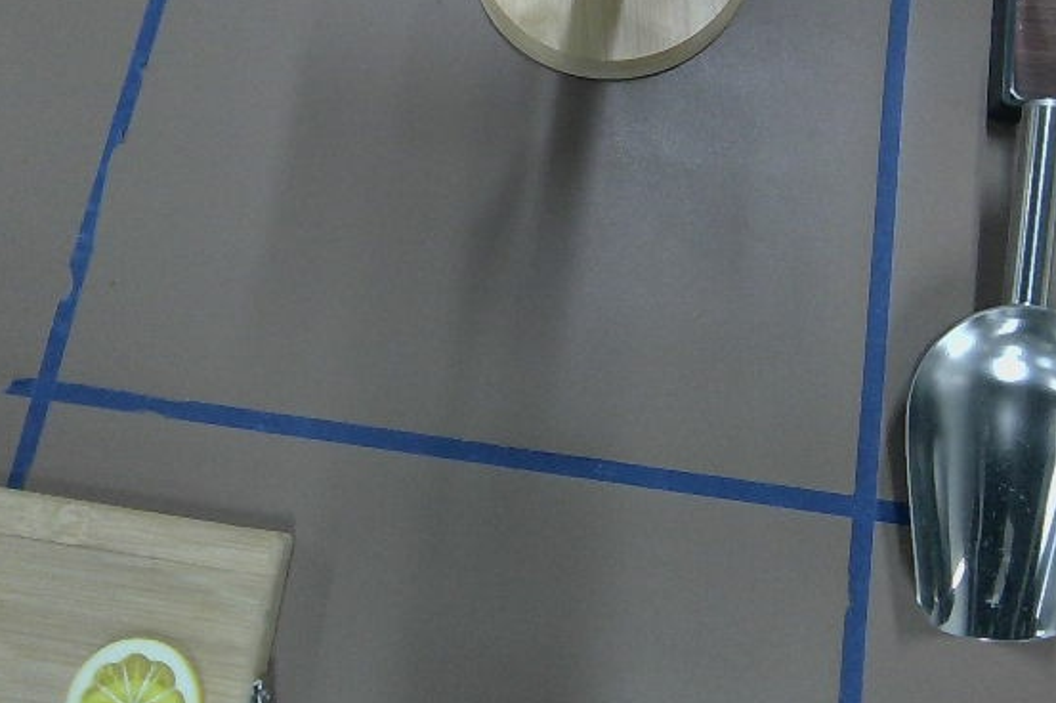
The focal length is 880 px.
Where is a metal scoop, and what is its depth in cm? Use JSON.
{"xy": [1022, 409], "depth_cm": 38.1}
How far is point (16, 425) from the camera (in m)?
0.431
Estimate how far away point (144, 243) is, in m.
0.452
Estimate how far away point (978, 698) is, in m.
0.388
